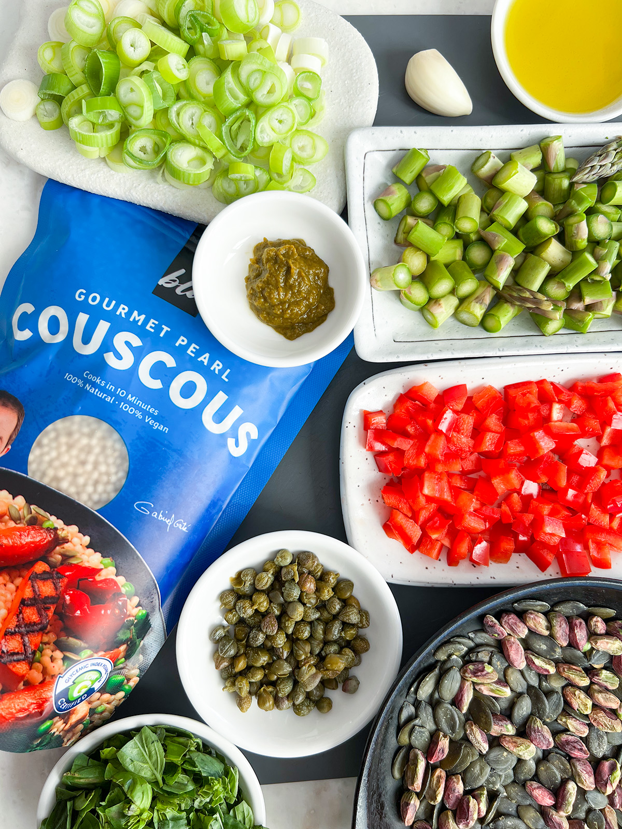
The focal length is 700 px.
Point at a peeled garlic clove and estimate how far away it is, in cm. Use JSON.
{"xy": [436, 85], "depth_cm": 29.0}
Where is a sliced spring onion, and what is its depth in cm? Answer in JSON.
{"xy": [94, 132], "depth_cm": 26.8}
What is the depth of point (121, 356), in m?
0.26
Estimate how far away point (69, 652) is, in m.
0.24
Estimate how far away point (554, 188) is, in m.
0.28
